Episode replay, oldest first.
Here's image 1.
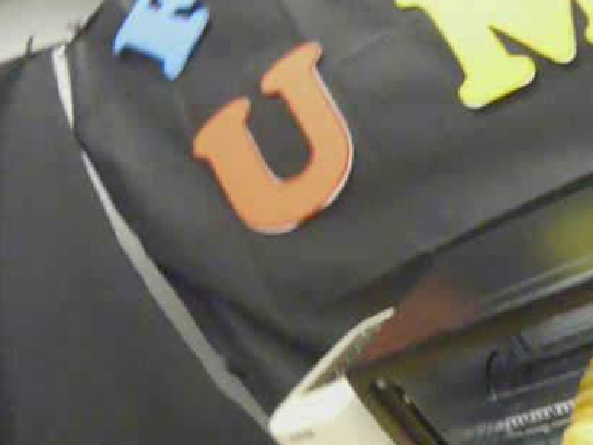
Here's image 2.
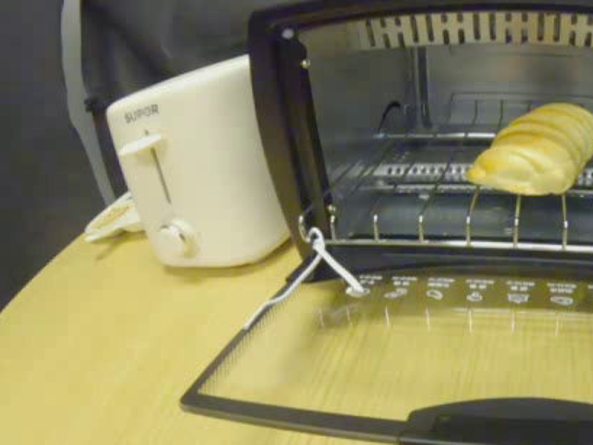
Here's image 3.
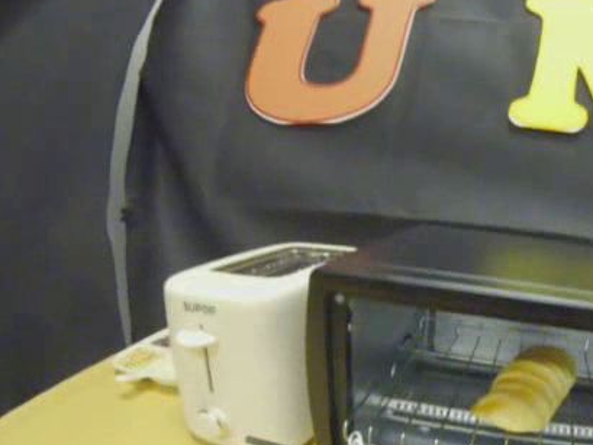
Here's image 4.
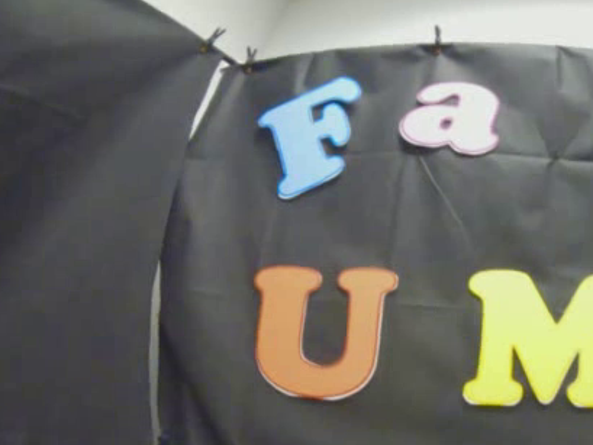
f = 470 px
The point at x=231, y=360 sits 980 mm from the camera.
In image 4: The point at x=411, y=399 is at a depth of 806 mm.
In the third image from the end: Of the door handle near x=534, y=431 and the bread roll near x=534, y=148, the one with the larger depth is the bread roll.
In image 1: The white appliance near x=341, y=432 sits 322 mm from the camera.
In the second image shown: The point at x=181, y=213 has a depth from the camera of 320 mm.
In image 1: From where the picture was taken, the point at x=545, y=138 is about 551 mm away.
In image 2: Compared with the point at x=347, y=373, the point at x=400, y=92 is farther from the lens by 145 mm.
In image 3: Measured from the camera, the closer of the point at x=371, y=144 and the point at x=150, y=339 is the point at x=150, y=339.
